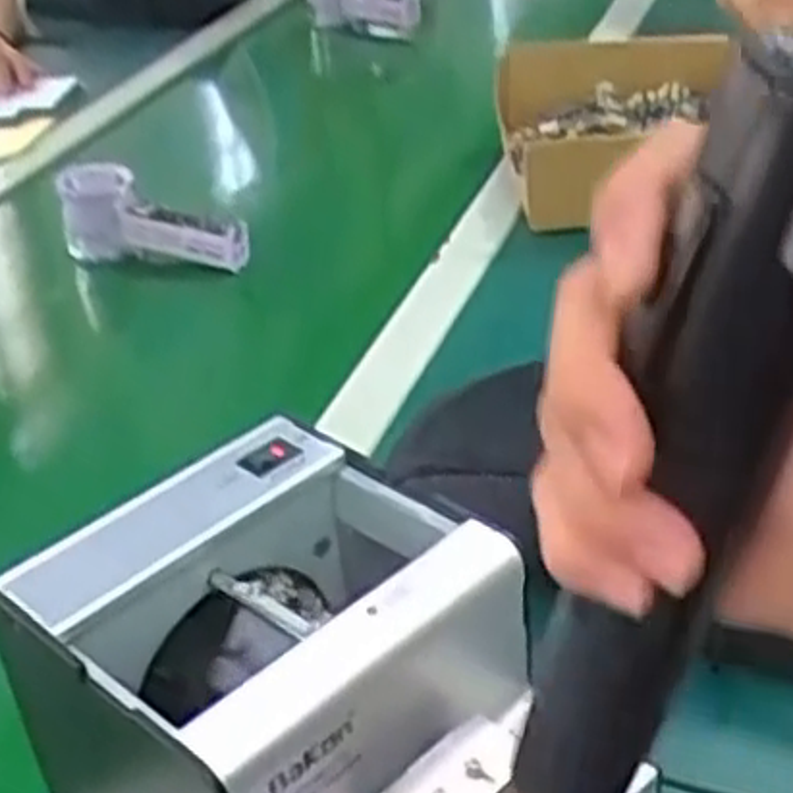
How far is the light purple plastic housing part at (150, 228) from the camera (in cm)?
93.1
